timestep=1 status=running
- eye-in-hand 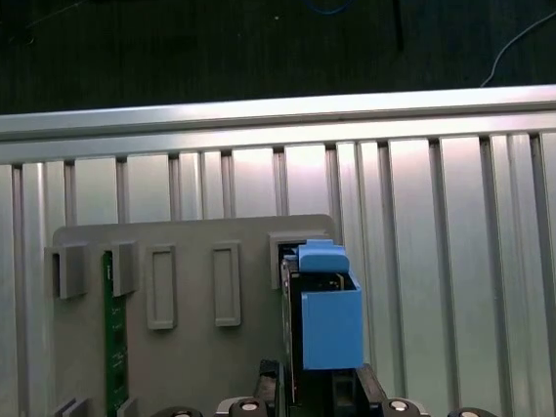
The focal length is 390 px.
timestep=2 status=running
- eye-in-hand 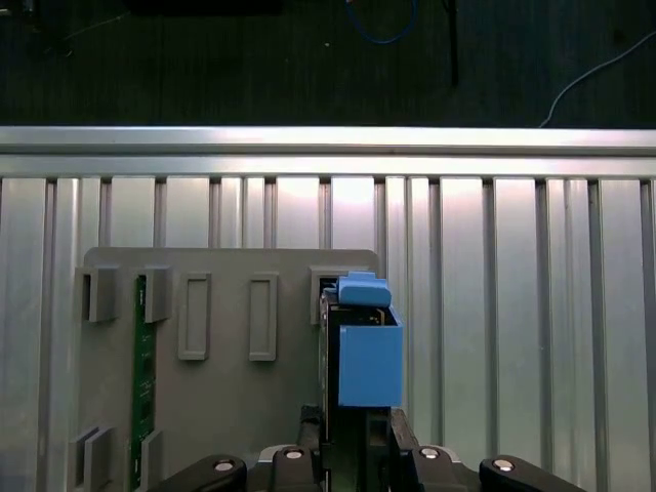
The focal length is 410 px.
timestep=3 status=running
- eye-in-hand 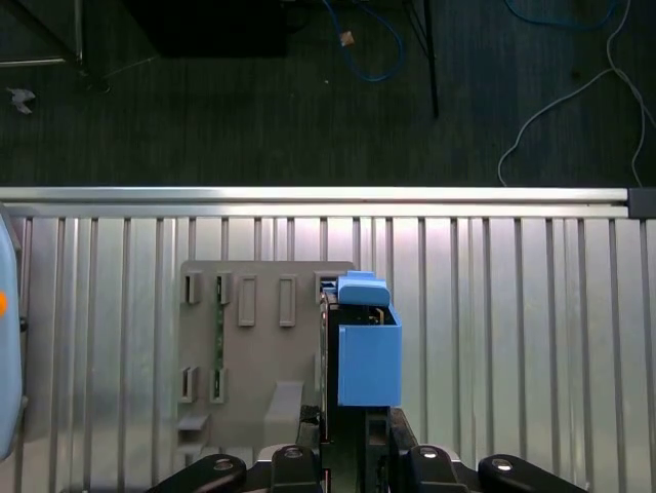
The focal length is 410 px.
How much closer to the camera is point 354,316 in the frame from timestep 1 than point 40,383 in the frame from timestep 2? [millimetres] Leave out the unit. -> 155
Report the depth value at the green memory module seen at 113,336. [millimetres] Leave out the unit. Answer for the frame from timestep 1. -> 262
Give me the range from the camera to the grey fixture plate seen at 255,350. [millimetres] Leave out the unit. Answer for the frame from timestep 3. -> 474
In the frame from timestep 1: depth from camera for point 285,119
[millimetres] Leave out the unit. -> 296
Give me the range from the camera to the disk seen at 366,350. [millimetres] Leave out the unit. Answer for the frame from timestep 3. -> 126
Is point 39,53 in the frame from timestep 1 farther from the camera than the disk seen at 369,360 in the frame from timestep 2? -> yes
